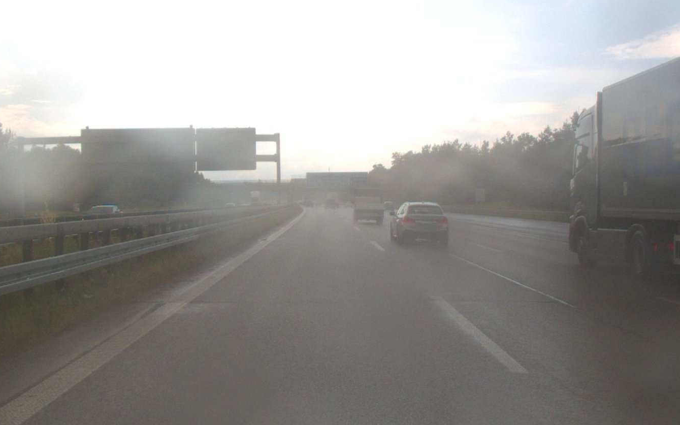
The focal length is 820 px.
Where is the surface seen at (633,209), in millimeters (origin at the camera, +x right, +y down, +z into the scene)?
(6049, -60, 16758)

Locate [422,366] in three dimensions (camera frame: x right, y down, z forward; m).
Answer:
(0.76, 1.36, 7.58)

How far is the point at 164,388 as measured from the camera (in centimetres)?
671

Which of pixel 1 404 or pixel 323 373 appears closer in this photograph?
pixel 1 404

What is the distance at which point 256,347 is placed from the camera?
842cm

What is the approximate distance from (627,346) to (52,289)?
26.5 ft

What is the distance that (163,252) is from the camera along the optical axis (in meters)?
19.8

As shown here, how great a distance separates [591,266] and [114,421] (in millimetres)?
15328

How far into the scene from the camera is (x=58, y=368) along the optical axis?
7122mm

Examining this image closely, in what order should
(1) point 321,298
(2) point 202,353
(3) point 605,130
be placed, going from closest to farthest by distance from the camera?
(2) point 202,353
(1) point 321,298
(3) point 605,130

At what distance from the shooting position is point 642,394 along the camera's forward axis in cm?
645

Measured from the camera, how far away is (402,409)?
5945 millimetres

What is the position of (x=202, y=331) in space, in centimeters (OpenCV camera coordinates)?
(-159, 131, 957)

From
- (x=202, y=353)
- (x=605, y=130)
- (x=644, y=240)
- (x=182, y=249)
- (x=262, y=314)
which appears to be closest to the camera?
(x=202, y=353)

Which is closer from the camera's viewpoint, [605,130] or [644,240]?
[644,240]

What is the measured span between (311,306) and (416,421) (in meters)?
6.43

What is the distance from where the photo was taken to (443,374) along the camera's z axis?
285 inches

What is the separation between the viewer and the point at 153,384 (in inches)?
273

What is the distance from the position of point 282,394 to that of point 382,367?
54.2 inches

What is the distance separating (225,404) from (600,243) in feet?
48.0

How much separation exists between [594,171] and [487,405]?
14614 mm

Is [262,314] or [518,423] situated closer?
[518,423]

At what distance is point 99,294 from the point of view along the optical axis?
12093 mm
